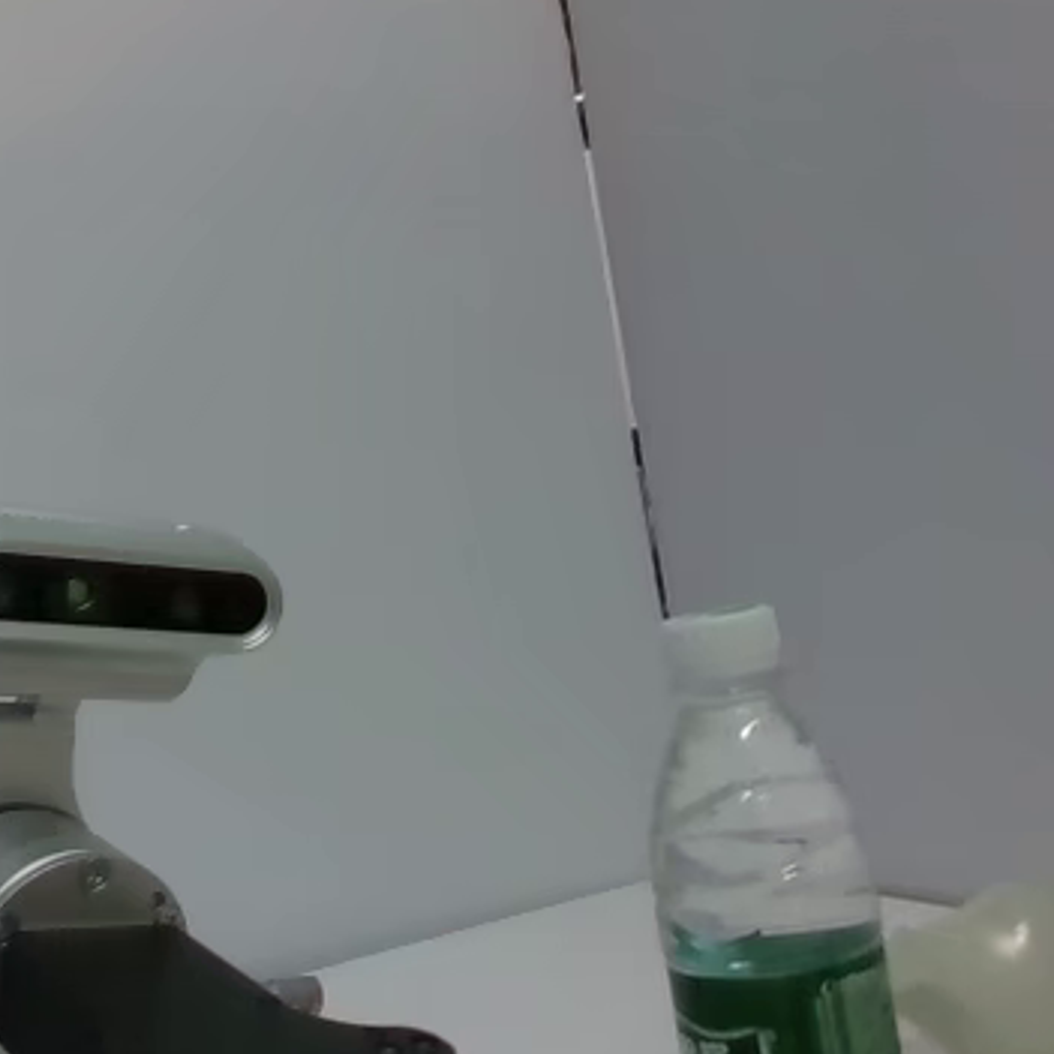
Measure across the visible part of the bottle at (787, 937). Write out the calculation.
True size ≈ 5.7 cm
Edge pixels: (667, 957), (878, 923)
Size in pixels = √((878 − 667)² + (957 − 923)²) = 214 px
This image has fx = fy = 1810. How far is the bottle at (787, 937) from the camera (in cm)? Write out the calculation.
Depth = focal length × true size / size in pixels = 1810 × 5.7 / 214 = 48.2 cm
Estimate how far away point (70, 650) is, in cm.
46.9
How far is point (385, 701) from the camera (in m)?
0.973
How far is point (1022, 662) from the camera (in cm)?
78.3
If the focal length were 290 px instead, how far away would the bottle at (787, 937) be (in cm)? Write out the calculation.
Depth = focal length × true size / size in pixels = 290 × 5.7 / 214 = 7.7 cm
